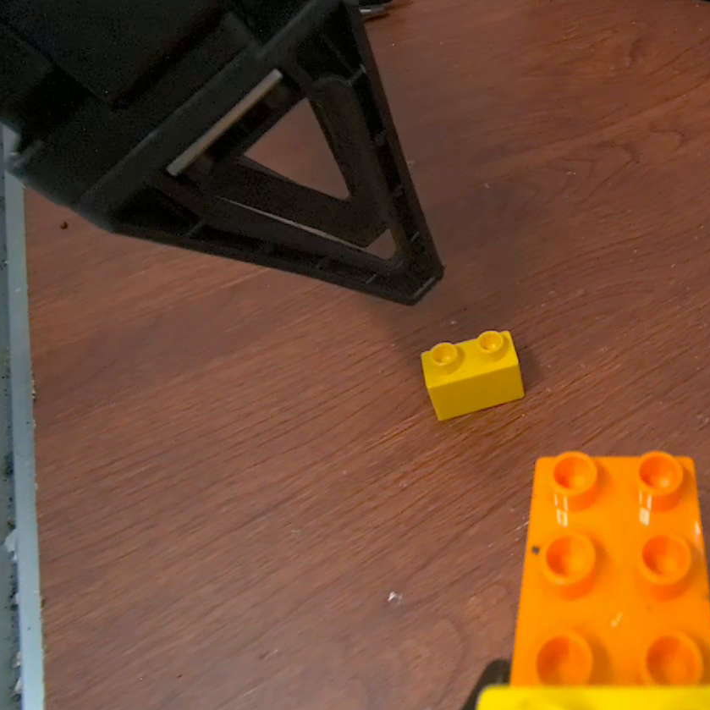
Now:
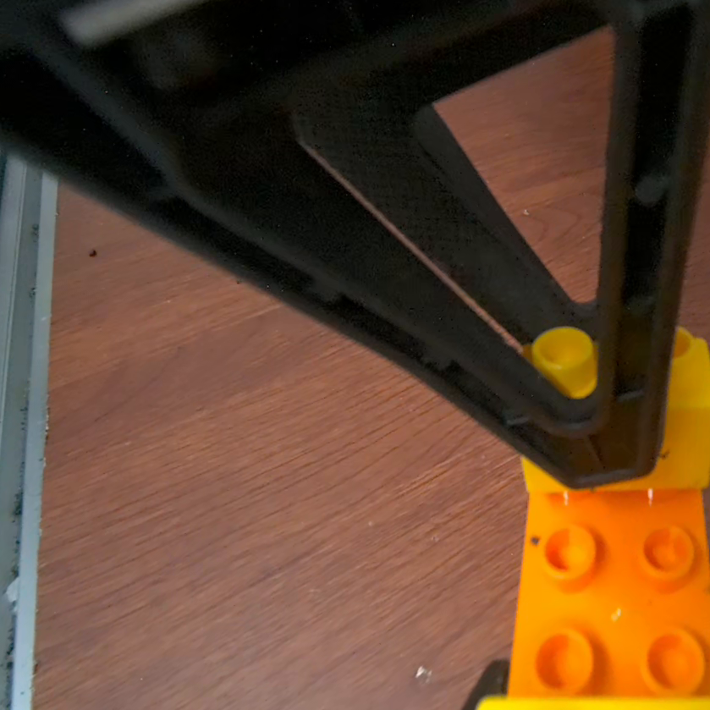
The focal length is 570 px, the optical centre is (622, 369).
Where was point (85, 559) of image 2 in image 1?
[81, 509]
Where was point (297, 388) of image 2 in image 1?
[271, 353]
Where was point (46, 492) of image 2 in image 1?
[38, 451]
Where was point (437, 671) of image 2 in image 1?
[407, 595]
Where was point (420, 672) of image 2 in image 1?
[391, 596]
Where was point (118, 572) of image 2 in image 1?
[113, 519]
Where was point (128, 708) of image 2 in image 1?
[130, 634]
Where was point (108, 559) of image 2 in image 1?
[102, 508]
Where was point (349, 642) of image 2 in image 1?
[327, 573]
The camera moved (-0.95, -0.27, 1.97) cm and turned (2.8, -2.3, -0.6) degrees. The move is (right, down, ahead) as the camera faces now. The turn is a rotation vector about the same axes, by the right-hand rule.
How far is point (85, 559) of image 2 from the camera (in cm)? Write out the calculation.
Match in image 1: (81, 509)
Lens distortion: small, but non-square pixels can throw off triangulation
Depth by eye ≈ 15.8 cm
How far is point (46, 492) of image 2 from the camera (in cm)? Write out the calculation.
Match in image 1: (38, 451)
Lens distortion: small
Without the rotation = (38, 451) rotated by (-2.8, 2.3, 0.6) degrees = (78, 470)
Disparity in x = 78 - 46 = 32 px
Pixels from centre = 78 - 622 = -544 px
Depth = (focal length * move right - pixels from centre * move ahead) / disparity = (570 * (-0.95) - (-544) * 1.97) / 32 = (-541.5 - (-1071.68)) / 32 = 530.18 / 32 = 16.6 cm
